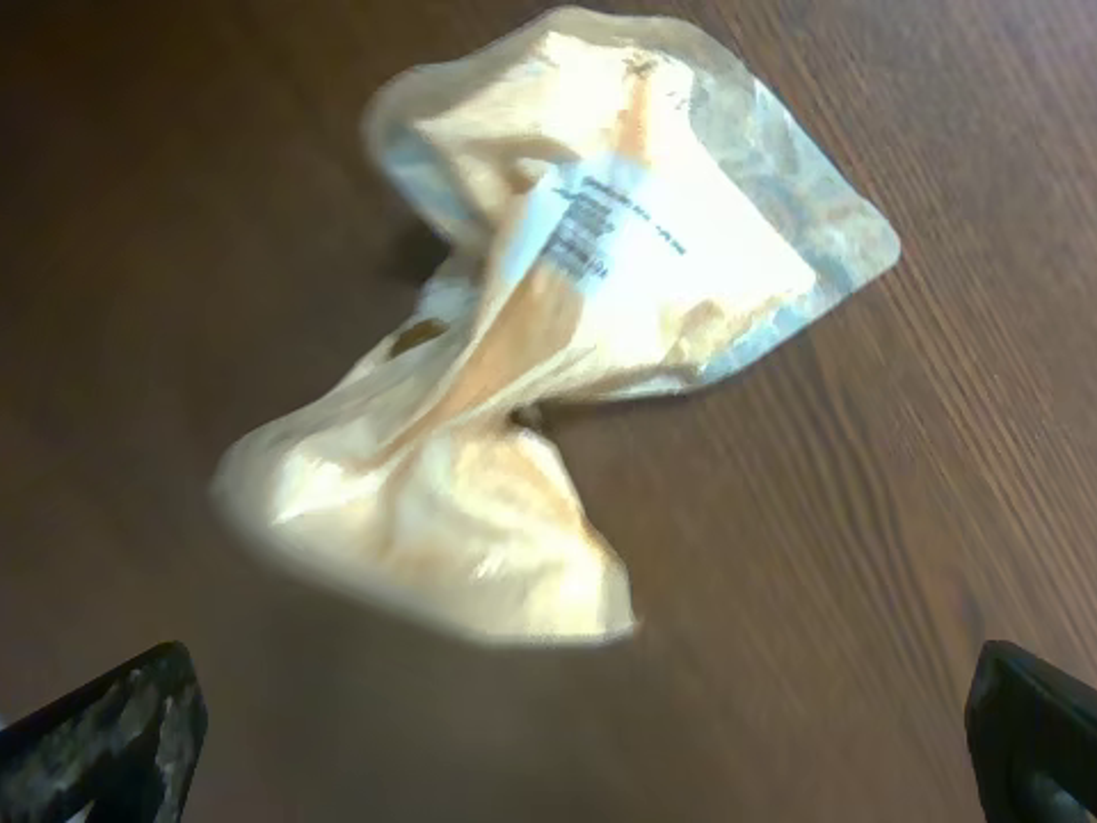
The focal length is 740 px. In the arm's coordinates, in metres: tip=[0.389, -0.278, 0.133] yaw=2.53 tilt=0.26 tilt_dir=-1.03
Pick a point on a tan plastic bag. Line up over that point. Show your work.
Tan plastic bag: pixel (659, 229)
Spot straight below the gripper: (696, 393)
Error right in the picture ≈ -0.010 m
Error up in the picture ≈ 0.047 m
Picture right, in the arm's axes = (cos(yaw), sin(yaw)) = (cos(2.53), sin(2.53)) = (-0.819, 0.574)
Picture up, in the arm's axes = (-sin(yaw), cos(yaw)) = (-0.574, -0.819)
Move = error right × picture right + error up × picture up = -0.010 × (-0.819, 0.574) + 0.047 × (-0.574, -0.819) = (-0.019, -0.044) m
New position = tip + move = (0.389, -0.278) + (-0.019, -0.044) = (0.370, -0.322) m
Length of the move = √((-0.019)² + (-0.044)²) = 0.048 m
Lined up to begin with (within 0.02 m)? 0.048 ≥ 0.02, so no
